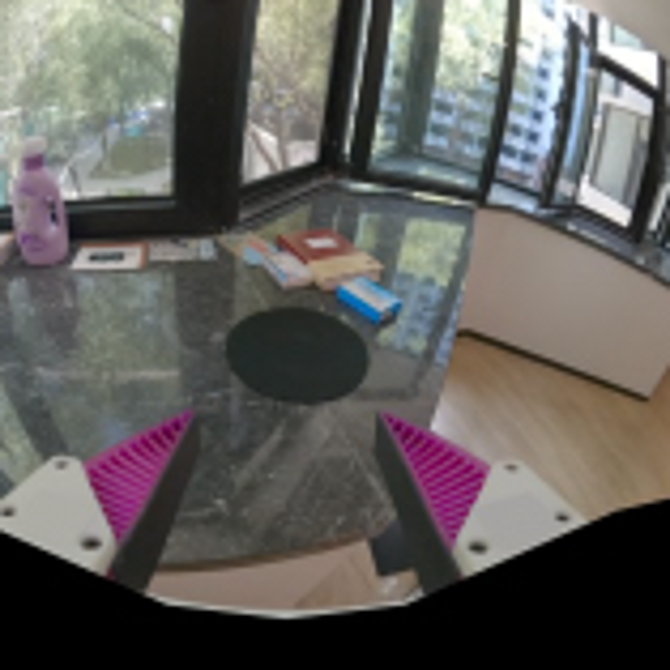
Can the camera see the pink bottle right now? Yes.
